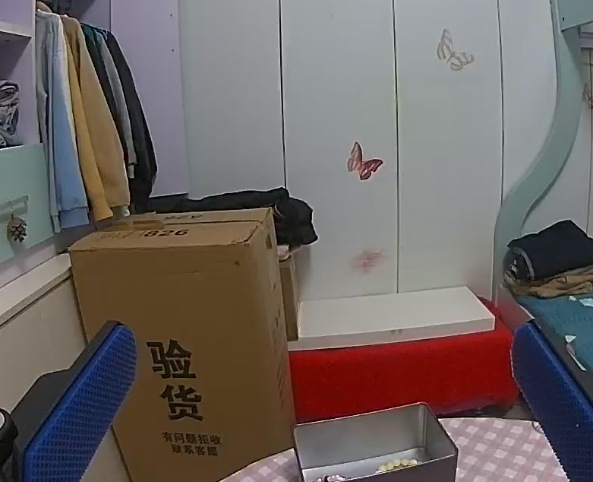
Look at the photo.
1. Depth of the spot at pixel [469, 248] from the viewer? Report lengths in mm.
1712 mm
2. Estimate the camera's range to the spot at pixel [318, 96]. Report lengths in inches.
62.6 in
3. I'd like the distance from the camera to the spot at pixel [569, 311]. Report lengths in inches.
51.6 in
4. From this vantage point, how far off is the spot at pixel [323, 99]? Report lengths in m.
1.592 m
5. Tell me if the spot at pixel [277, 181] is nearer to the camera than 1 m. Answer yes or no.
no
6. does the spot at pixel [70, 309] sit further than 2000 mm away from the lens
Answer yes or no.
no
